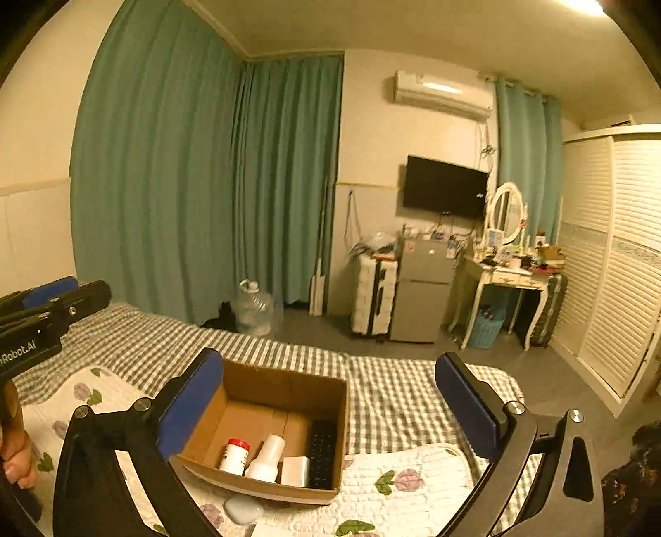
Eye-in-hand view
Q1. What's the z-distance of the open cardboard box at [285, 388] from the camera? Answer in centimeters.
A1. About 38.3 centimeters.

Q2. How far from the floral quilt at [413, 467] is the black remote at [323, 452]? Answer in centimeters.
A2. About 14.4 centimeters.

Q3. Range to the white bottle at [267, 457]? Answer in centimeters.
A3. About 30.0 centimeters.

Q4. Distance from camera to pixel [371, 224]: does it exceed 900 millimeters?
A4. Yep.

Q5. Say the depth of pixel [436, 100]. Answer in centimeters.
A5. About 155.4 centimeters.

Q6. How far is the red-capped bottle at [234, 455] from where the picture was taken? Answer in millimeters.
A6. About 286 millimeters.

